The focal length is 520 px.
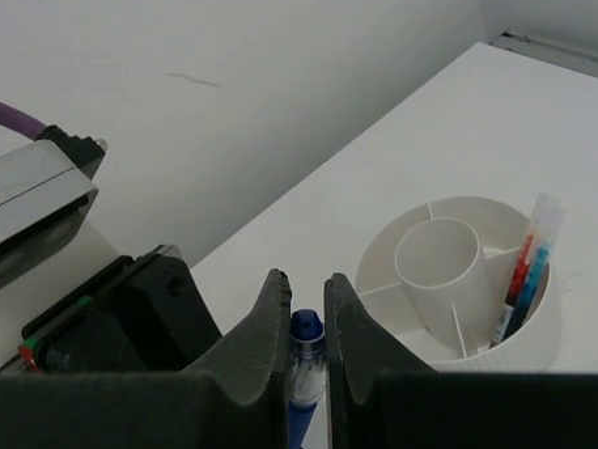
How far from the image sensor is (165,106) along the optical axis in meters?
0.647

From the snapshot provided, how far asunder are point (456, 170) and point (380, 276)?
210mm

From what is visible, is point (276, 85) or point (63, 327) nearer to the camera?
point (63, 327)

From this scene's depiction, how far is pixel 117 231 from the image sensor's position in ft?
2.301

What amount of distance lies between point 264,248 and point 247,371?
1.805 feet

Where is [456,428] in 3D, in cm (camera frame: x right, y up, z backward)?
(1.0, -1.3, -3.2)

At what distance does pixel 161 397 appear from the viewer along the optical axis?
35mm

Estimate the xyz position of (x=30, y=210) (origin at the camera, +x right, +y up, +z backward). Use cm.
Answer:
(-7.4, 0.4, -14.4)

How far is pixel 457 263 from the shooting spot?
1.271 feet

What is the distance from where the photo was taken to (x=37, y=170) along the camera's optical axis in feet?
0.495

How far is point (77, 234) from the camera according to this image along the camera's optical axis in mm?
191

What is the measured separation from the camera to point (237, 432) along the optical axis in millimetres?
47

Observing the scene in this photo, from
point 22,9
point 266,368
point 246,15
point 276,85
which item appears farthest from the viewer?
point 276,85

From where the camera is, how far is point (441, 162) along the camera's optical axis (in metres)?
0.586

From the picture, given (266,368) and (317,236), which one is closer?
(266,368)

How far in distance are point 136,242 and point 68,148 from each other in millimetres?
579

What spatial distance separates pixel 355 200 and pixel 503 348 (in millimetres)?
310

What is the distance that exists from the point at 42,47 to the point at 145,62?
0.110 metres

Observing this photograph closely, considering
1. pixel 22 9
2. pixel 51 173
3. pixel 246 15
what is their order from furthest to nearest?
pixel 246 15 → pixel 22 9 → pixel 51 173

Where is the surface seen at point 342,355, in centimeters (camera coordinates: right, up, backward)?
(0.7, -2.2, -8.7)

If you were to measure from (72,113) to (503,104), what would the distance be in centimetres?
51.1

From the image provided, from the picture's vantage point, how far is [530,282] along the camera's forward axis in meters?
0.347

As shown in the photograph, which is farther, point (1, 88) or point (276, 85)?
point (276, 85)
